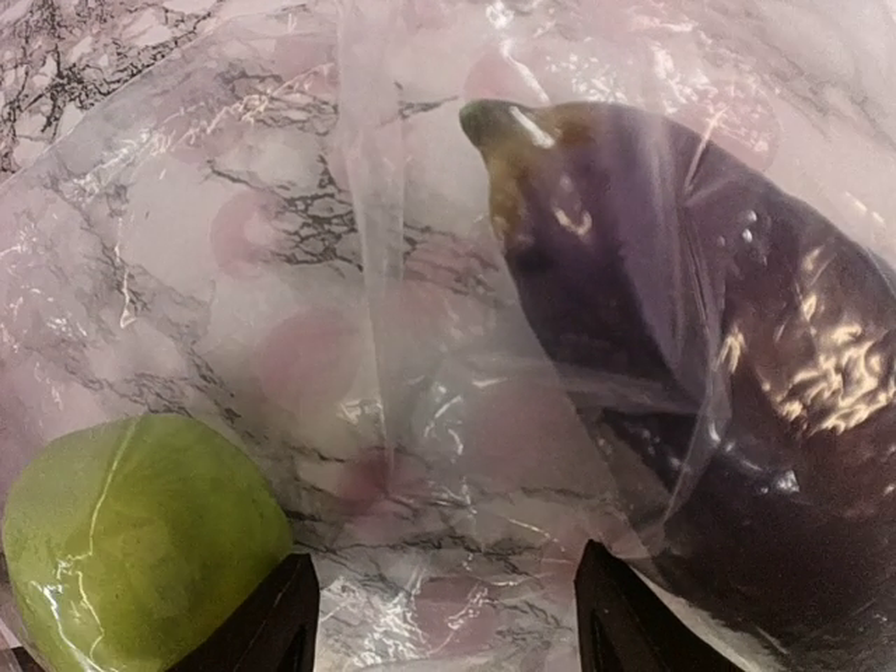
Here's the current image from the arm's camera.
Does moving the dark purple eggplant at (667,269) rightward, as the camera sees it, eat into the gap between it and the green fruit at (144,525)? No.
Suppose the right side of the image were blacked out. Would the dark purple eggplant at (667,269) be hidden? Yes.
After a horizontal flip of this photo, the green fruit at (144,525) would be on which side of the gripper: right or left? Right.
If paint floods the photo upward from the bottom, does the dark purple eggplant at (667,269) stay clear of it longer than the green fruit at (144,525)? Yes.
